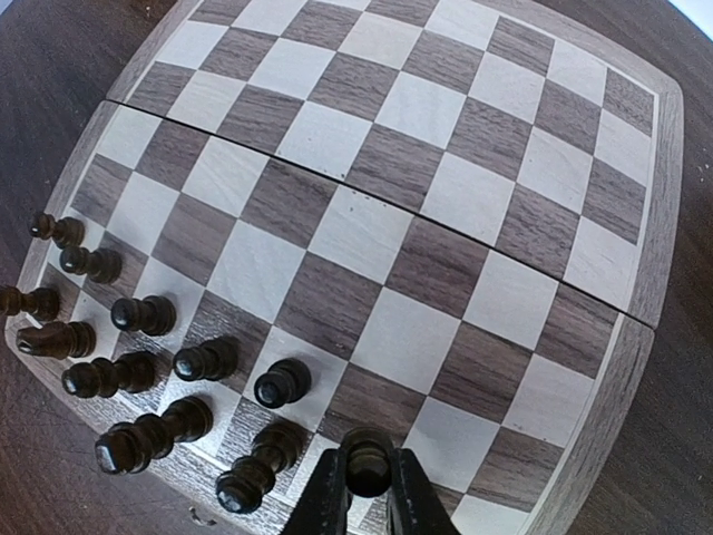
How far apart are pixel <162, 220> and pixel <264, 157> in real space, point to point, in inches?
Around 2.0 in.
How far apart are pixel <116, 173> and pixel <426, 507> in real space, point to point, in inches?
Around 7.0 in.
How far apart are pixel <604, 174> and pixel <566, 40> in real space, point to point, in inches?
Around 3.0 in.
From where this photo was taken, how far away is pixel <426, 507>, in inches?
Approximately 2.5 in.
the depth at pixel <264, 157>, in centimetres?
It's about 14.4 cm away.
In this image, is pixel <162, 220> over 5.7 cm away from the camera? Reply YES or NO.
YES.
